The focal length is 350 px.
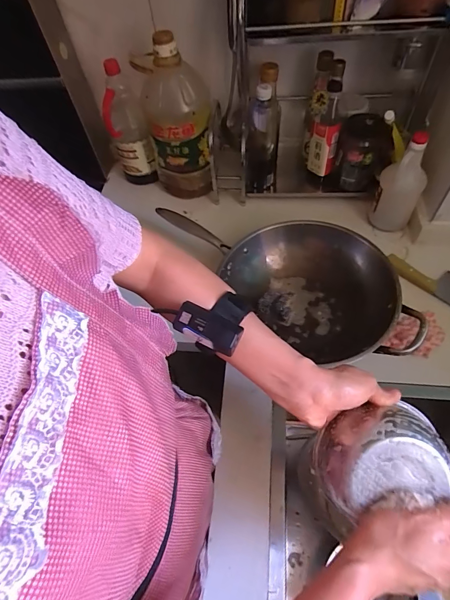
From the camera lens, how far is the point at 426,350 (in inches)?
24.93

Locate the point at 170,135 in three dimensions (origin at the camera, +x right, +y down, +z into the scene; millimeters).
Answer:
(-118, -358, 757)

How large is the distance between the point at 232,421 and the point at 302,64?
771 mm

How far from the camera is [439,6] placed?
0.583 m

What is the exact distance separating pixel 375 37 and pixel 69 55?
0.639 metres

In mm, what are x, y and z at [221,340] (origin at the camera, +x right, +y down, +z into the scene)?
(-4, 40, 340)

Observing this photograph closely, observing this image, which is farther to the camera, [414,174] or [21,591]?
[414,174]

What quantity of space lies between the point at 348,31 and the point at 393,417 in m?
0.659

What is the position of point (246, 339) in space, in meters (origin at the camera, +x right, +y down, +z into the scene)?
(0.023, 0.043, 0.381)

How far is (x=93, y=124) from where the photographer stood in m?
0.919

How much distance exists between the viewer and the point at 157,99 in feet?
2.414

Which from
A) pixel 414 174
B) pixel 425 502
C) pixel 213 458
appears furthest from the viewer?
pixel 414 174

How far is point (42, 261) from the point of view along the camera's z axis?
22.6 centimetres

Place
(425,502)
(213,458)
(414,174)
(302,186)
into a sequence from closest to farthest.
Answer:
(425,502), (213,458), (414,174), (302,186)

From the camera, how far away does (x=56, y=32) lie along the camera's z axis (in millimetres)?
723

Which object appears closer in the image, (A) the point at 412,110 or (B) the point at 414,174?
(B) the point at 414,174

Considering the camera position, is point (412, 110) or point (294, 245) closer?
point (294, 245)

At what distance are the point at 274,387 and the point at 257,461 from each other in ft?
0.871

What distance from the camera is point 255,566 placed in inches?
19.64

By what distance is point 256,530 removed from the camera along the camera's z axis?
530mm

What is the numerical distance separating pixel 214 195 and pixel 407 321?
0.543 meters

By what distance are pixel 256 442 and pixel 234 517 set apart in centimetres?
11.5

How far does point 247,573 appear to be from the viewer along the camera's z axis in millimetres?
494
